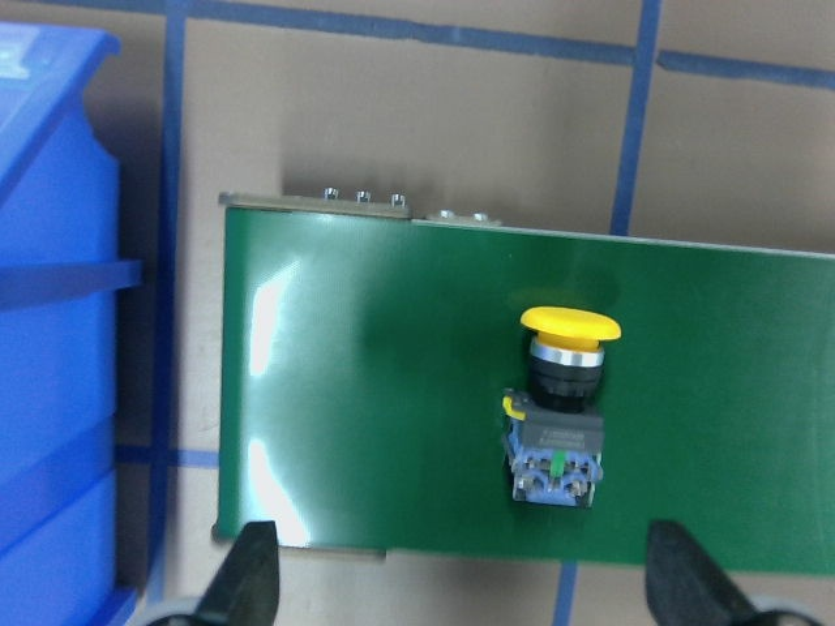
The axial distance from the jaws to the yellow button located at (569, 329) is 9.7 cm.
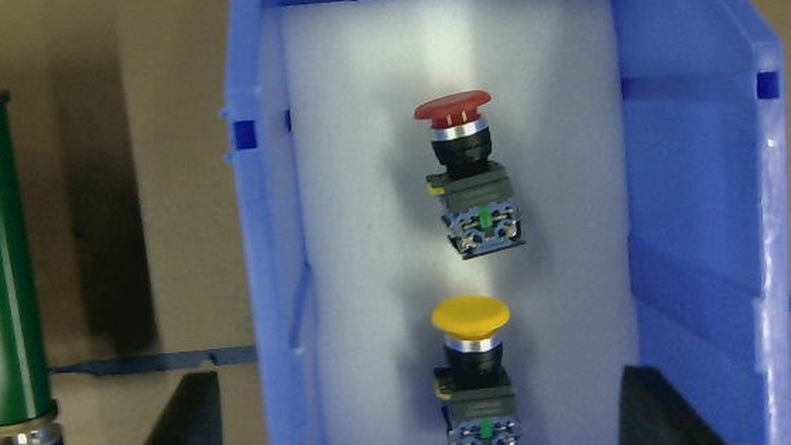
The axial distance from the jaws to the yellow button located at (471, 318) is 16.5 cm.
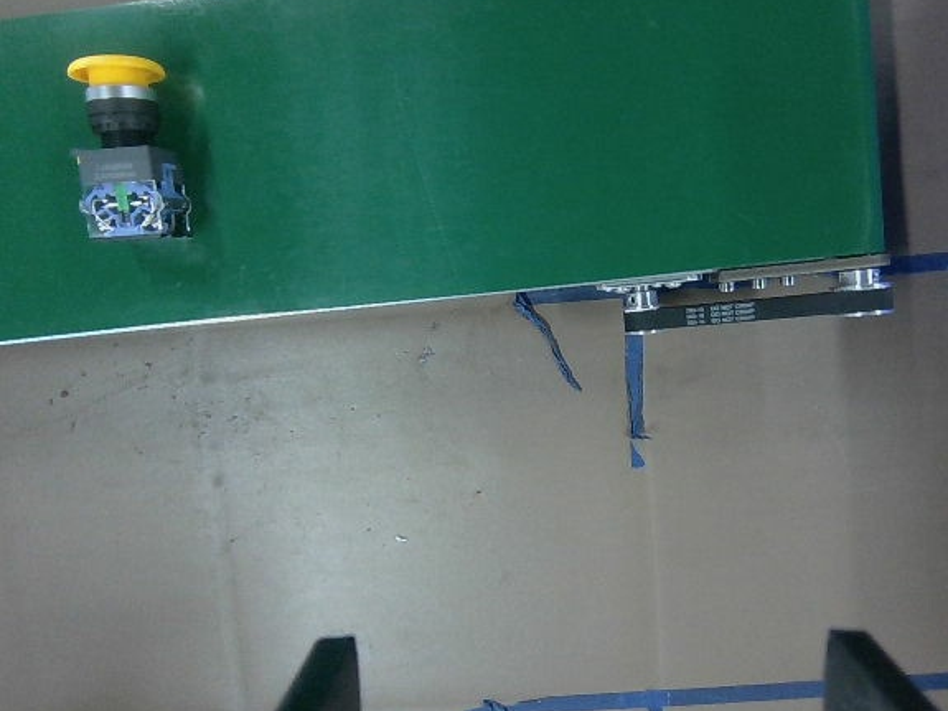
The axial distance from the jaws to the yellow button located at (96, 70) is 20.3 cm.
